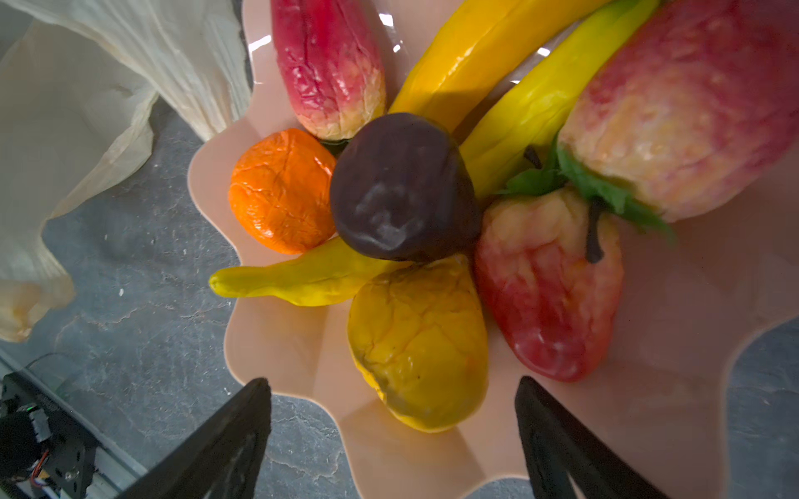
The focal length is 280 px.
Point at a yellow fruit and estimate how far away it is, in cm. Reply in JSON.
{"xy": [417, 324], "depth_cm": 10.2}
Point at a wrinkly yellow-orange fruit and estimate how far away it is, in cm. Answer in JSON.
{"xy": [279, 194], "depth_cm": 13.2}
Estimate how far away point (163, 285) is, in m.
0.268
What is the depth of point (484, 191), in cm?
12.6
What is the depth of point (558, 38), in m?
0.112
